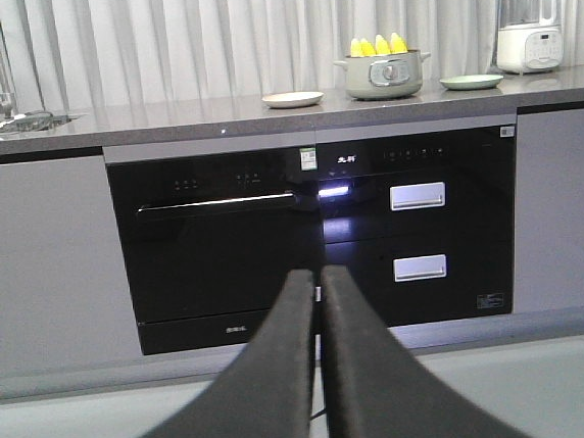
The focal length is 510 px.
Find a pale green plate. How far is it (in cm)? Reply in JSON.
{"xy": [471, 82], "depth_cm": 155.7}
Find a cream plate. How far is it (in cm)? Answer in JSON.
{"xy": [293, 99], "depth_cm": 159.7}
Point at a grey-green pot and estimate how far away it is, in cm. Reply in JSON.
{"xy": [383, 77], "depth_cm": 147.6}
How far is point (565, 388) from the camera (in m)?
1.488
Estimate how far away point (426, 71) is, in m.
2.025
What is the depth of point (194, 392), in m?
1.522
